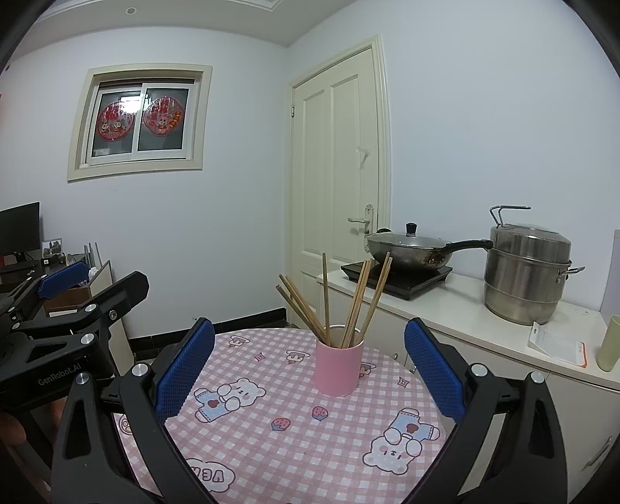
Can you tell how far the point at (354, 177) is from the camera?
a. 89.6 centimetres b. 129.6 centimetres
b

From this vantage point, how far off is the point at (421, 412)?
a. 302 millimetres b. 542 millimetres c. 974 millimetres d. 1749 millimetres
a

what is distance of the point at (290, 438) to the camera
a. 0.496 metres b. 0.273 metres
b

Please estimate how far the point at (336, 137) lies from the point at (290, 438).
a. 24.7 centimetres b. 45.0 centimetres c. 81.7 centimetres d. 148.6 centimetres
d

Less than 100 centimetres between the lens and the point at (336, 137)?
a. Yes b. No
b

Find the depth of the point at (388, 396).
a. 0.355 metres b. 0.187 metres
a

